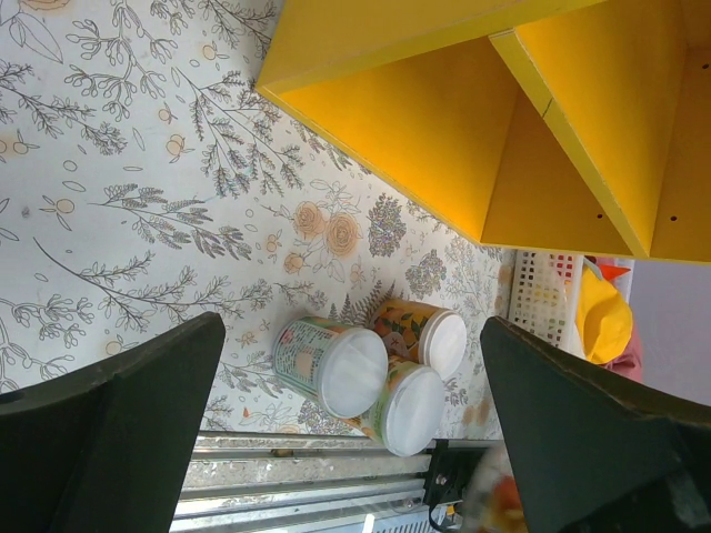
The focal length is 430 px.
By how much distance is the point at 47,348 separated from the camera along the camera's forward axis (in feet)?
0.794

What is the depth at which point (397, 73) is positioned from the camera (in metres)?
0.396

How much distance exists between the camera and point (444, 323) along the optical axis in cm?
39.1

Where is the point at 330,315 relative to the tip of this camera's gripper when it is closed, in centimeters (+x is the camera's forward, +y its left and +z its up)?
(24.3, 2.1, -2.1)

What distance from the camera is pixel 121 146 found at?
10.07 inches

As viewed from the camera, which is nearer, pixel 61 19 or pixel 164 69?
pixel 61 19

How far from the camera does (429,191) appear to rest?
17.78 inches

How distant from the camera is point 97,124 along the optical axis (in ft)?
0.806

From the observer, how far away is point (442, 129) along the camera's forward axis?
17.85 inches

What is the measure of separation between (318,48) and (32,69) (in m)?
0.154

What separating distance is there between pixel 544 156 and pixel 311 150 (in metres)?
0.303

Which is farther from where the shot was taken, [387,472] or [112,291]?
[387,472]

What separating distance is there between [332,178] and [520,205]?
25.4cm

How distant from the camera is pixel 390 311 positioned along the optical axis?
0.423m

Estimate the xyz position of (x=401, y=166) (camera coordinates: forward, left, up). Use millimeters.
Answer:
(416, -42, 102)

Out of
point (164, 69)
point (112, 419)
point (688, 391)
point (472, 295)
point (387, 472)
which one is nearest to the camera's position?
point (112, 419)

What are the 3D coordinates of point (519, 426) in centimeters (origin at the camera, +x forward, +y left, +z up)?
(11.6, -4.3, -4.2)

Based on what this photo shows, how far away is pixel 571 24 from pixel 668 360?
72.8 cm

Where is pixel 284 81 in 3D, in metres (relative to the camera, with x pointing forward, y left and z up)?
(0.286, 0.049, 0.127)

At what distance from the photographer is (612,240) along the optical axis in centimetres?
42.9

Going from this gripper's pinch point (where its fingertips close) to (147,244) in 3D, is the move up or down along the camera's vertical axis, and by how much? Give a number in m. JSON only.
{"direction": "up", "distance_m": 0.036}

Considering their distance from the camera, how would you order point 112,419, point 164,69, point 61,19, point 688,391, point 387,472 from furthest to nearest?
point 688,391, point 387,472, point 164,69, point 61,19, point 112,419

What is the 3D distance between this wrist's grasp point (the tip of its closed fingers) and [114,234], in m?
0.185

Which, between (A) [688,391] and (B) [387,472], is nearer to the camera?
(B) [387,472]

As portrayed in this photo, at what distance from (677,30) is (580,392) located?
18.28 inches

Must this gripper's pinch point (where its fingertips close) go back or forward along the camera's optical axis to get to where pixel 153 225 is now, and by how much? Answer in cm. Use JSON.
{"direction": "forward", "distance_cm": 12.6}

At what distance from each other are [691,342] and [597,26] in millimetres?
694
